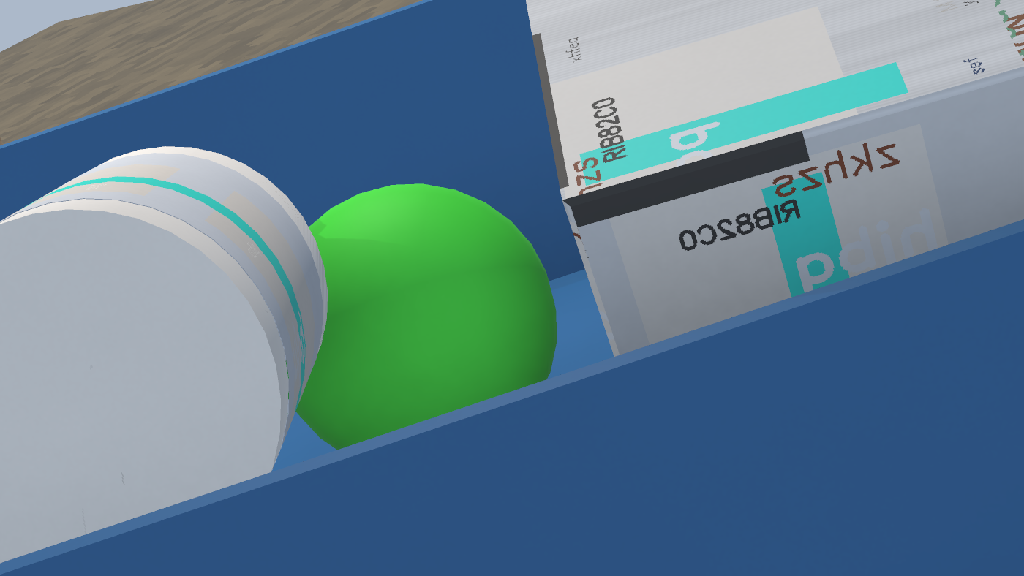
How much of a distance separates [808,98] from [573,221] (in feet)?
0.108

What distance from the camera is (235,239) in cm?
39.4

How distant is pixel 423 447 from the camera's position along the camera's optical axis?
0.323 meters

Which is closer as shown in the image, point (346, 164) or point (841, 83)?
point (841, 83)

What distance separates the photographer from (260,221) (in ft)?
1.401

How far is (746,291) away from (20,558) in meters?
0.096

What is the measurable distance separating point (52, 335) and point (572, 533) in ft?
0.274

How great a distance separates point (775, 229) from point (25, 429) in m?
0.109

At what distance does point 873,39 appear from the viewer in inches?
13.24

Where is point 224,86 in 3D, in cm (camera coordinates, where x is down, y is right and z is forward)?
(-4.6, -6.6, 61.0)

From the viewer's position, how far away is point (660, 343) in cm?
32.4

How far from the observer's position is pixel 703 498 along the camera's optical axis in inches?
12.85

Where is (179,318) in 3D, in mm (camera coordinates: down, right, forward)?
(4, -46, 365)

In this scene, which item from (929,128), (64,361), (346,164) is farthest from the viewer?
(346,164)

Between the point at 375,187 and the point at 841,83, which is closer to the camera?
the point at 841,83

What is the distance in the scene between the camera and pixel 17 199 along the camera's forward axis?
2.017 feet

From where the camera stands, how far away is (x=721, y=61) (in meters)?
0.342

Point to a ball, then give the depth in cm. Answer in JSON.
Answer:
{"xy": [423, 311], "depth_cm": 49.7}
